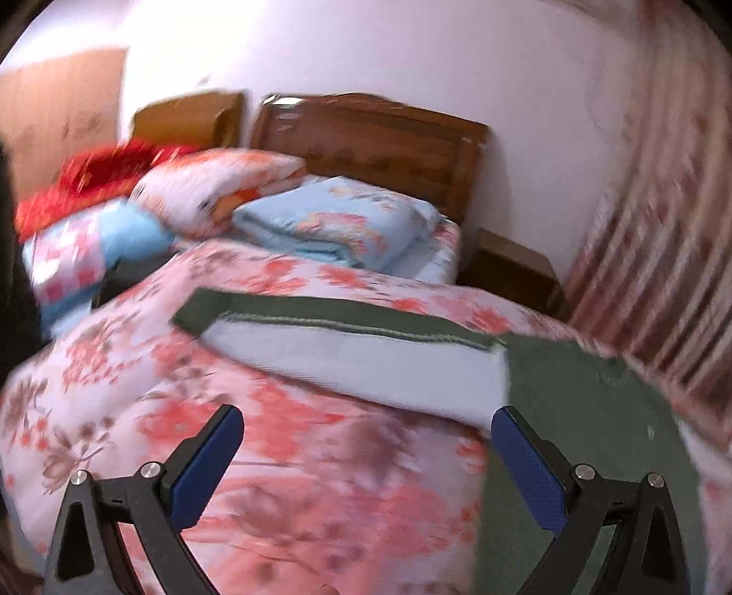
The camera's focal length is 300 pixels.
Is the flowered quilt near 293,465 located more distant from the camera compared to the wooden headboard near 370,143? no
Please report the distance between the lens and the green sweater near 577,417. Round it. 0.25 m
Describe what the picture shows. Two dark gripper fingers with blue pads reach toward a green and white garment spread on a pink floral bed, with folded bedding, wooden headboards and a curtain behind it.
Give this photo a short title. Green and White Garment on a Bed
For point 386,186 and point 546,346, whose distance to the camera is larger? point 386,186
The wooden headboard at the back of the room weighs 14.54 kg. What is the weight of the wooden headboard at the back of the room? 14.54 kg
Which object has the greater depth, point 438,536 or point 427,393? point 427,393
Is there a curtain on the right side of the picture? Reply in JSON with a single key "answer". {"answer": "yes"}
